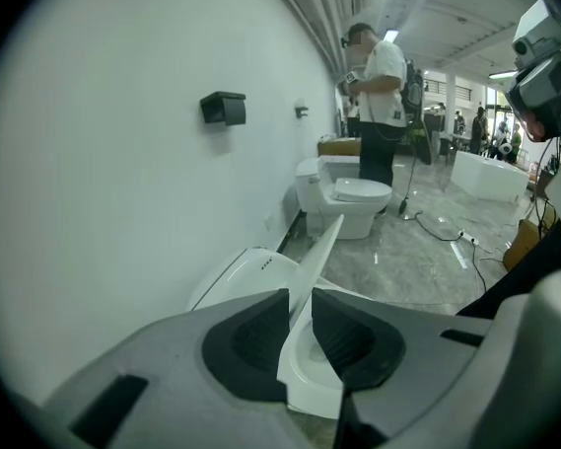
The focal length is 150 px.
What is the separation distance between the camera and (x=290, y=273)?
0.502m

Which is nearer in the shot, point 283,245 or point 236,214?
point 236,214

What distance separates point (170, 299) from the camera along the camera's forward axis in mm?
446

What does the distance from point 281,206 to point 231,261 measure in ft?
2.714

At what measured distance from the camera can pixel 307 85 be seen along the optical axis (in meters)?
1.481

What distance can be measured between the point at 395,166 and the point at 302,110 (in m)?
2.490

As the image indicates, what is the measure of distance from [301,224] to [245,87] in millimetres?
1232

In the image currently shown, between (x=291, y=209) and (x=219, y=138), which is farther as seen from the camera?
(x=291, y=209)

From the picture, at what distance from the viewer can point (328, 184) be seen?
117.0 cm

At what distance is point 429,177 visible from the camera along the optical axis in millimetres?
1872

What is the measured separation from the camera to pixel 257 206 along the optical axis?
90.5cm

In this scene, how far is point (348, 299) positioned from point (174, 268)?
1.897 ft

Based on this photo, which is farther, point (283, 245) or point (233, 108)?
point (283, 245)

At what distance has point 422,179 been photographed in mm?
1853

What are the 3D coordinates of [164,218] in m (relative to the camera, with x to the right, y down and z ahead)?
(-0.377, -0.015, 0.426)

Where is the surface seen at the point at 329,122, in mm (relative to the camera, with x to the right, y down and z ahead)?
(1116, -2391, 2941)

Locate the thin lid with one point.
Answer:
[316, 255]

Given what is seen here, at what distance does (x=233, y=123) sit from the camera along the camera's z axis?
0.520m
